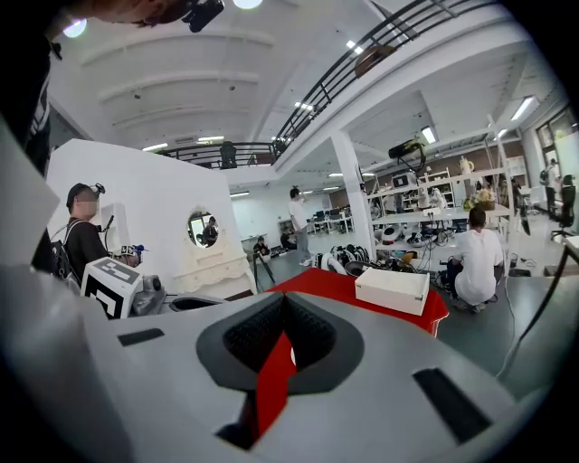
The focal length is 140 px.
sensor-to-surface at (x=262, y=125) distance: 465 cm
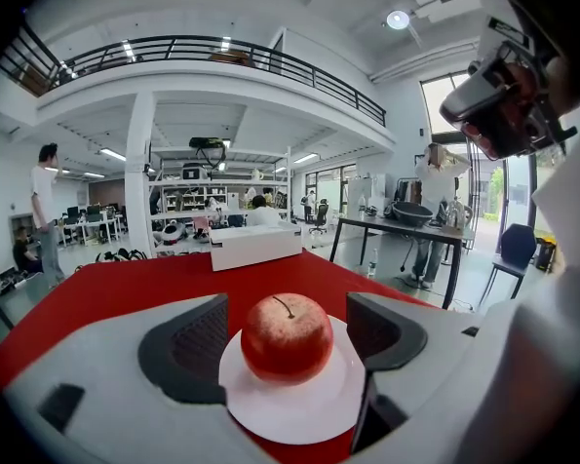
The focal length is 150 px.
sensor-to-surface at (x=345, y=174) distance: 533 cm
